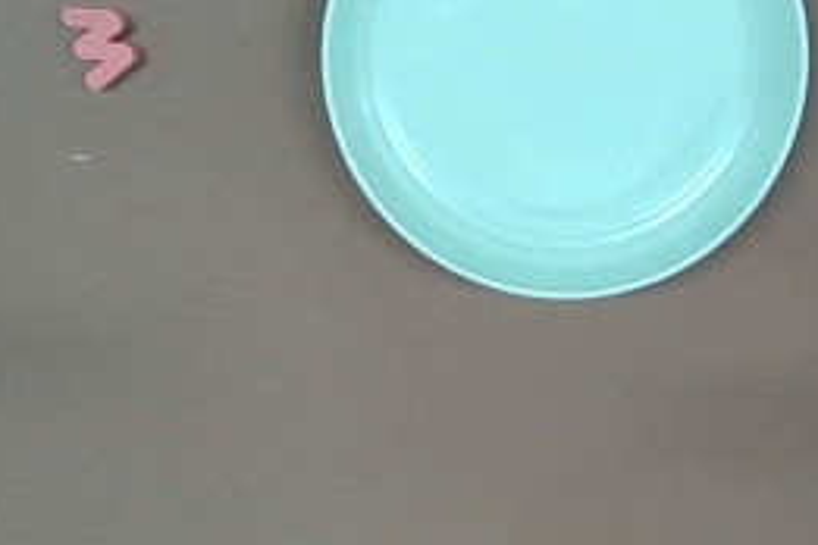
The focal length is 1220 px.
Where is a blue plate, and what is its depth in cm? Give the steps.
Pixel: (565, 17)
Edges: (324, 56), (807, 56)
Size in the image = 807 - 324 = 483 px
Physical size ≈ 19.7 cm
Depth = focal length * physical size / size in the image = 1220 * 19.7 / 483 = 49.8 cm
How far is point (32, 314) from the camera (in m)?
0.547
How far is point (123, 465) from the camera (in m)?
0.567
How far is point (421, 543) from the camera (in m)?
0.577
